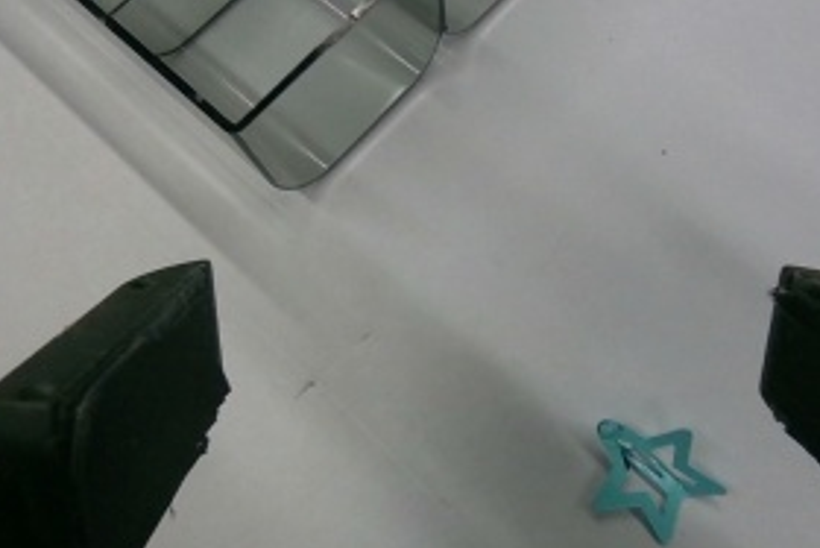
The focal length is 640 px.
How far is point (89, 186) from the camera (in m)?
0.17
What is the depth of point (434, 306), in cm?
15.9
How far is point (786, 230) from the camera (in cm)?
16.0
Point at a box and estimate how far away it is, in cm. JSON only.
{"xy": [288, 36], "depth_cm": 18.4}
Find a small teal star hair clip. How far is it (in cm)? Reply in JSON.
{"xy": [654, 479], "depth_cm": 14.4}
